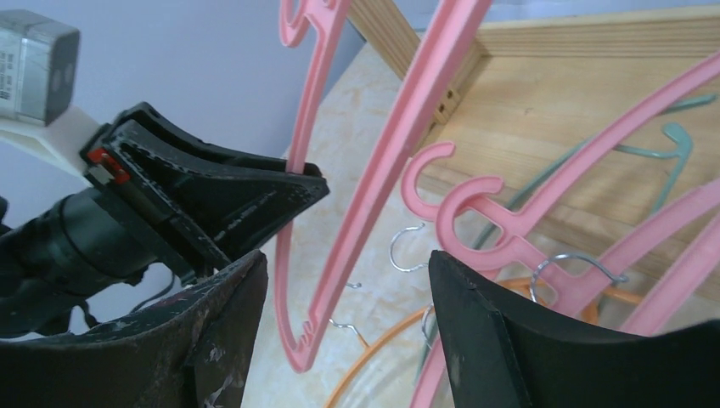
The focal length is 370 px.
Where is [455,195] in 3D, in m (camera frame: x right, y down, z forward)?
(0.081, -0.010, 0.314)

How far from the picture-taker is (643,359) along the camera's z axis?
45mm

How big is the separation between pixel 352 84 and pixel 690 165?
0.559m

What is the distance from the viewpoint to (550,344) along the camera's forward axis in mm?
61

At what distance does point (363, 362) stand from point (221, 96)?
56.2 cm

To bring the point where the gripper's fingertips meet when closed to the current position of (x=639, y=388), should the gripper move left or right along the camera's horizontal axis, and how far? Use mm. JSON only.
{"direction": "right", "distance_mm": 40}

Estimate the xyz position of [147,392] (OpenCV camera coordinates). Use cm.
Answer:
(-3.6, 3.2, 6.2)

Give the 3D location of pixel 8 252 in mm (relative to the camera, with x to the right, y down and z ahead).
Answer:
(-192, 25, 198)

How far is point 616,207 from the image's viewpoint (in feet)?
1.065

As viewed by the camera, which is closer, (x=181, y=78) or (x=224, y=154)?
(x=224, y=154)

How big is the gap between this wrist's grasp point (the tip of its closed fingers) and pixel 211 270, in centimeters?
11.5

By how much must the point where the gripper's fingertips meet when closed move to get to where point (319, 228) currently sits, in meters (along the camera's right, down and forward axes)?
(-0.059, 0.013, 0.422)

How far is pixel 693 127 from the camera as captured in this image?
0.321 m

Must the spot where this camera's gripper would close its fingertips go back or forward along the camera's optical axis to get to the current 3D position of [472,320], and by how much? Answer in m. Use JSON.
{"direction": "back", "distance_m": 0.051}

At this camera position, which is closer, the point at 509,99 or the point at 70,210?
the point at 70,210

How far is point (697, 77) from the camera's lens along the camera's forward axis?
0.264 metres

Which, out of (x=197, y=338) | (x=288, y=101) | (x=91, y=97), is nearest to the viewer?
(x=197, y=338)

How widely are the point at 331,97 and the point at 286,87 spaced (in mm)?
97

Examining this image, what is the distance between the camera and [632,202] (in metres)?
0.319

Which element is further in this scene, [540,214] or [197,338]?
[540,214]

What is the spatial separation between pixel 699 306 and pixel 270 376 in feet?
1.469

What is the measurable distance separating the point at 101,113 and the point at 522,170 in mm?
646

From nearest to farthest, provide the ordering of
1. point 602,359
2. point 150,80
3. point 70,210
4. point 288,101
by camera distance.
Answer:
point 602,359 < point 70,210 < point 150,80 < point 288,101

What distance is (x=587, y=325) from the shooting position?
0.247 feet

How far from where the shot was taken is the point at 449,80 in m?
0.119

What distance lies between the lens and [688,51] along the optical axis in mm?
348

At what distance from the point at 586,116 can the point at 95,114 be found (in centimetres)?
70.8
